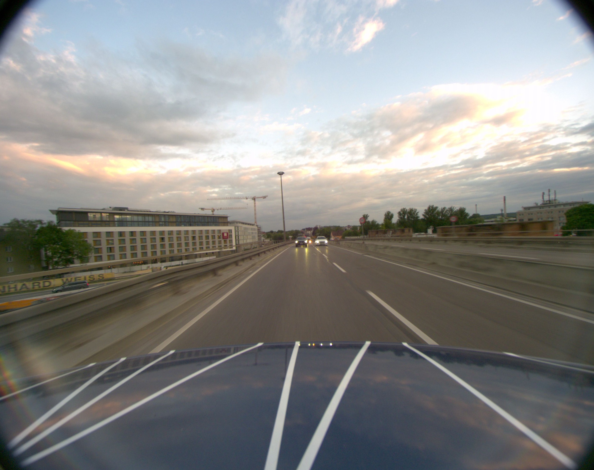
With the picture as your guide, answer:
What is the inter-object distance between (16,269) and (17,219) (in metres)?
13.7

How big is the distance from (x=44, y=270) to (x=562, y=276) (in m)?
100

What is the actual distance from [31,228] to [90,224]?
22.5 m

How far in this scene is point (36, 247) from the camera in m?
60.6

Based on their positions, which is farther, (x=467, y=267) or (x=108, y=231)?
(x=108, y=231)

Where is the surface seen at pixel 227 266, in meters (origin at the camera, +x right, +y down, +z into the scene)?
(-2.84, 1.17, 8.36)

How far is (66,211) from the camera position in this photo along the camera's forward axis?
7167 centimetres

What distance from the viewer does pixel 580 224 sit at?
256 ft

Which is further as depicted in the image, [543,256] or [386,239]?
[386,239]

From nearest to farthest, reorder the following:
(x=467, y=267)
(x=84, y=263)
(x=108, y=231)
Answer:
(x=467, y=267), (x=84, y=263), (x=108, y=231)

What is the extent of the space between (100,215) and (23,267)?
87.8 feet

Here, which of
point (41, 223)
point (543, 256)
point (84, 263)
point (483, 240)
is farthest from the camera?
point (84, 263)

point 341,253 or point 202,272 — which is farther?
point 341,253

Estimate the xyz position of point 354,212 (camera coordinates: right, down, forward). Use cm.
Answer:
(562, -244, 2095)

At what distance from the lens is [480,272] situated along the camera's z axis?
22.3 feet

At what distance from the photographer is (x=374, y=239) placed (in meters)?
45.1

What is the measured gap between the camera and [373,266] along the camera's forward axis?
1049 cm

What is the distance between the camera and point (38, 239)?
55061mm

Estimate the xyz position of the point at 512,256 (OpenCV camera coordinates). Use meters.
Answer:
(11.79, 1.03, 11.45)

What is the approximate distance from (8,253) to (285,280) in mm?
88476

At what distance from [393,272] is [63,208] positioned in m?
105

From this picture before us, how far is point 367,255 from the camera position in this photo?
1641 centimetres

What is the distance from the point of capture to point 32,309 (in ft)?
106
